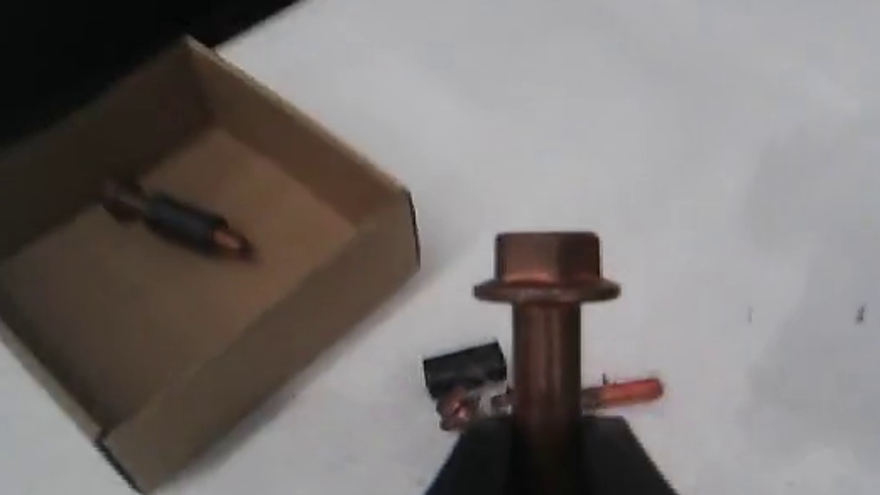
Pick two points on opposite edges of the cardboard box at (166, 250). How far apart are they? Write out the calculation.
True span ≈ 13.1 cm
Opposite edges: (29, 367), (315, 123)
Apparent span = √((315 - 29)² + (367 - 123)²) = 376 px
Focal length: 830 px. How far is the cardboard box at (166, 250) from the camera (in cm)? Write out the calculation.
Distance = focal length × true span / apparent span = 830 × 13.1 / 376 = 28.9 cm
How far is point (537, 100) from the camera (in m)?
0.388
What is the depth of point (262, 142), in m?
0.361
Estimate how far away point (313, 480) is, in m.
0.304
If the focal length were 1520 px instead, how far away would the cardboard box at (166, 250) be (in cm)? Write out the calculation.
Distance = focal length × true span / apparent span = 1520 × 13.1 / 376 = 53.0 cm
